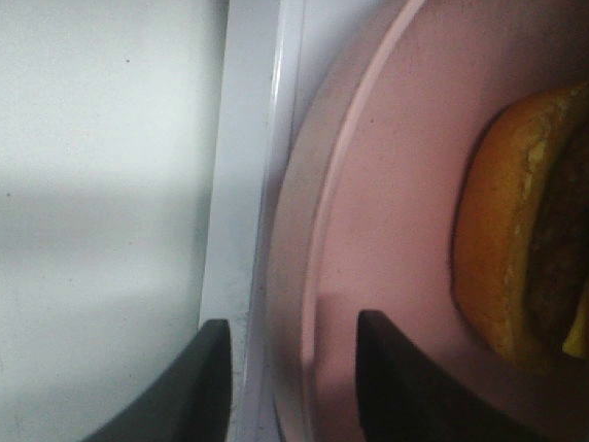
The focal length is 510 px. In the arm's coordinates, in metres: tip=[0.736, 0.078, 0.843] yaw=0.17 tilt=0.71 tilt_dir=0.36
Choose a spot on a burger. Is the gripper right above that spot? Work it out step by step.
Burger: at (513, 227)
Going straight down, the gripper lands at: (304, 389)
Offset right in the image ≈ 0.095 m
Offset up in the image ≈ 0.022 m
Image right, in the arm's axes = (cos(yaw), sin(yaw)) = (cos(0.17), sin(0.17)) = (0.986, 0.169)
Image up, in the arm's axes = (-sin(yaw), cos(yaw)) = (-0.169, 0.986)
Move = offset right × image right + offset up × image up = 0.095 × (0.986, 0.169) + 0.022 × (-0.169, 0.986) = (0.090, 0.038) m
New position = tip + move = (0.736, 0.078) + (0.090, 0.038) = (0.826, 0.116) m
Distance to move = √(0.090² + 0.038²) = 0.098 m
Lined up (within 0.02 m)? 0.098 ≥ 0.02, so no
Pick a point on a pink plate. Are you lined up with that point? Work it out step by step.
Pink plate: at (389, 144)
Going straight down, the gripper lands at: (304, 389)
Offset right in the image ≈ 0.061 m
Offset up in the image ≈ 0.049 m
Image right, in the arm's axes = (cos(yaw), sin(yaw)) = (cos(0.17), sin(0.17)) = (0.986, 0.169)
Image up, in the arm's axes = (-sin(yaw), cos(yaw)) = (-0.169, 0.986)
Move = offset right × image right + offset up × image up = 0.061 × (0.986, 0.169) + 0.049 × (-0.169, 0.986) = (0.052, 0.059) m
New position = tip + move = (0.736, 0.078) + (0.052, 0.059) = (0.788, 0.137) m
Distance to move = √(0.052² + 0.059²) = 0.079 m
Lined up (within 0.02 m)? 0.079 ≥ 0.02, so no
